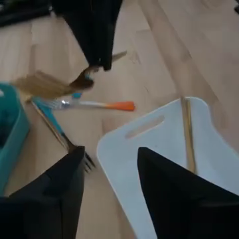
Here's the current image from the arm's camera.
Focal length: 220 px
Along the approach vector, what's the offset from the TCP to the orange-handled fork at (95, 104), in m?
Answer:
0.27m along the approach axis.
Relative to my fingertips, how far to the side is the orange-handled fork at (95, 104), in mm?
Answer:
I'd say 11mm left.
